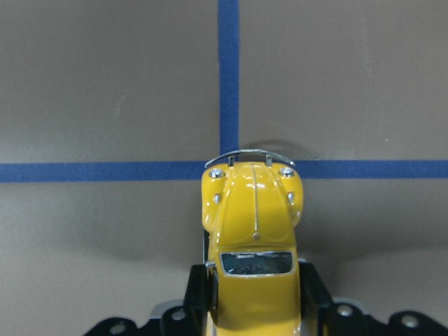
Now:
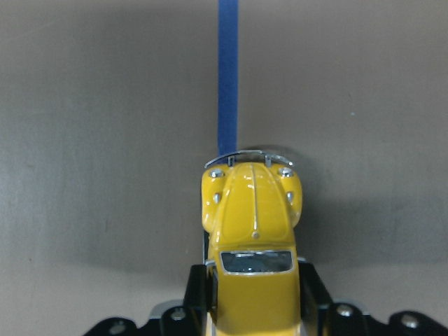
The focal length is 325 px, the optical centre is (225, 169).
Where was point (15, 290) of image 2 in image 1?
out of view
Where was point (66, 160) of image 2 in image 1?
out of view
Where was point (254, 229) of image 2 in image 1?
moved
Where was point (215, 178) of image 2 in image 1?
moved
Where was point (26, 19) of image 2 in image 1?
[37, 252]
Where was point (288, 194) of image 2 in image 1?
moved
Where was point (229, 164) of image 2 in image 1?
moved
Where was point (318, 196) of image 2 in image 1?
out of view
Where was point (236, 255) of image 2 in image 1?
moved
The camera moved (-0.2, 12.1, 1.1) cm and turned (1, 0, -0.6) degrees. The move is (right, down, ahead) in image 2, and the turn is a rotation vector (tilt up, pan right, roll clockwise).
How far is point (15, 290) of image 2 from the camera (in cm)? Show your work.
Same point in image 1: out of view, so can't triangulate
Estimated depth ≈ 17.2 cm
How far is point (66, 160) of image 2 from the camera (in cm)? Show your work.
Same point in image 1: out of view, so can't triangulate
Estimated depth ≈ 16.8 cm
